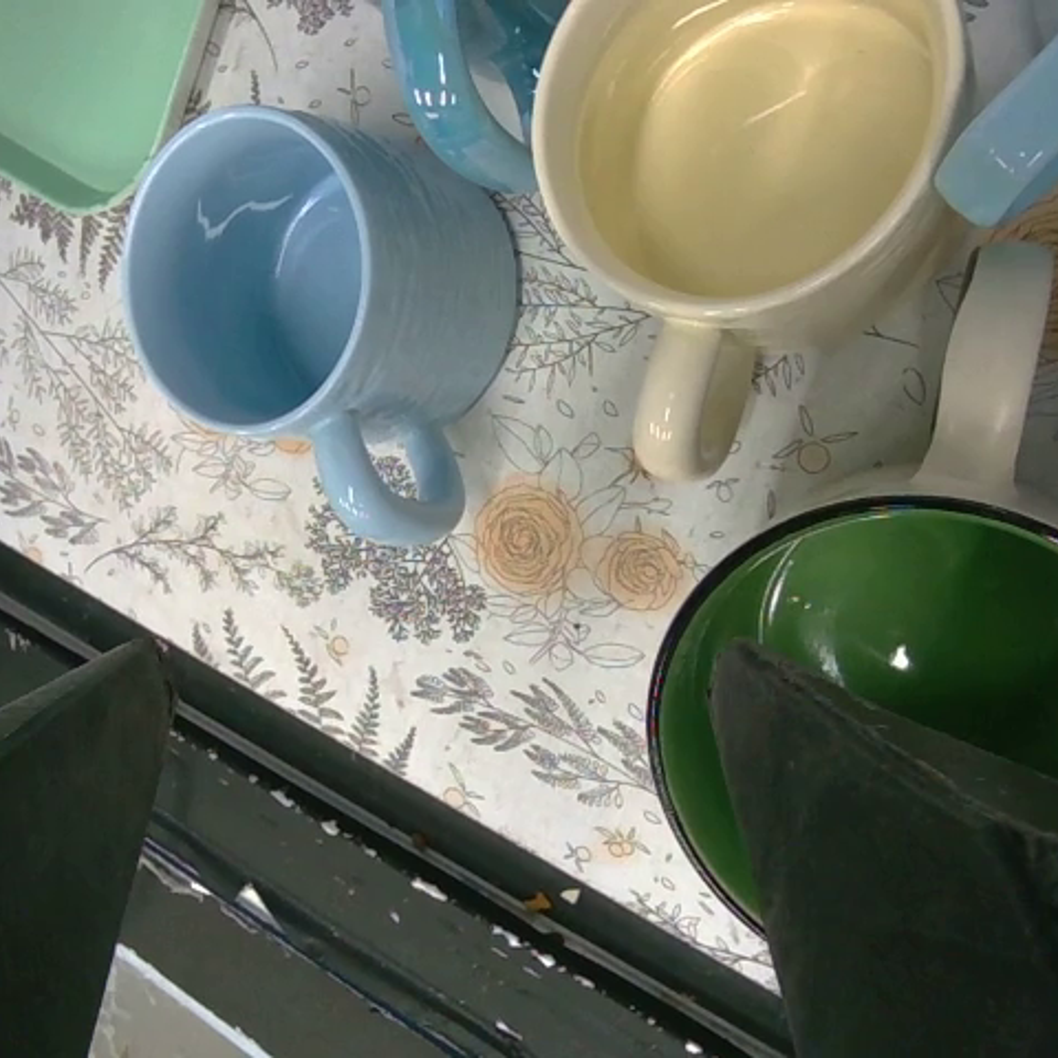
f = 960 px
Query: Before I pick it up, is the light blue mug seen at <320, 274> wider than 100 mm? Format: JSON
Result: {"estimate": false}
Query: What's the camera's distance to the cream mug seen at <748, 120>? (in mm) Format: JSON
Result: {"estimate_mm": 278}
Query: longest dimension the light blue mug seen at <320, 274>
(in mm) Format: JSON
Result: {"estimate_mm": 121}
